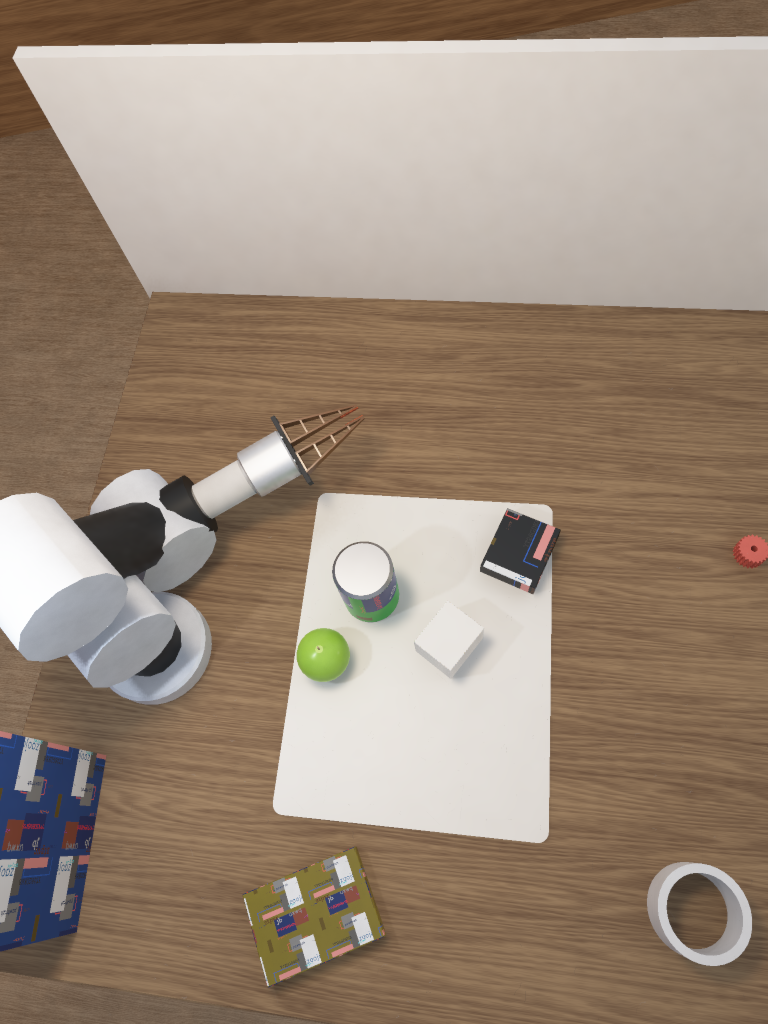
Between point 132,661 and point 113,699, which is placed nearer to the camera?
point 132,661

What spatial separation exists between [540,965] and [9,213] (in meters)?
2.850

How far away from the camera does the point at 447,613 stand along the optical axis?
35.90 inches

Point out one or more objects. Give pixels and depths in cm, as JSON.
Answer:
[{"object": "can", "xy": [366, 581], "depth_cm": 87.6}, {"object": "box", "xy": [520, 551], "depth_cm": 96.1}]

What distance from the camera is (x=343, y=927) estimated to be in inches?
32.03

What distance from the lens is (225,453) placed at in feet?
3.592

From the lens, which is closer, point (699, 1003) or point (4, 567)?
point (4, 567)

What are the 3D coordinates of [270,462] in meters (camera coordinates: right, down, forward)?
(-0.143, -0.062, 0.928)

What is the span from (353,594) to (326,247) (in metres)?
0.538

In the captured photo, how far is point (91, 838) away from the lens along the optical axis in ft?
2.924

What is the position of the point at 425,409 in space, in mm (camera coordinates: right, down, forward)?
(62, -152, 1094)

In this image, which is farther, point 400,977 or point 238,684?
point 238,684

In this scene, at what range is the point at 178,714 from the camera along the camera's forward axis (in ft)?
3.102

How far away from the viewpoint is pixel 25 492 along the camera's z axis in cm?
217.2

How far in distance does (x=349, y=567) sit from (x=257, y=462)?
180mm

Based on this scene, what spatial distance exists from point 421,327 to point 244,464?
1.303ft

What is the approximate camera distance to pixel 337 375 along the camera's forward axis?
3.715 feet

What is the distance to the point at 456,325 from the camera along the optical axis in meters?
1.150
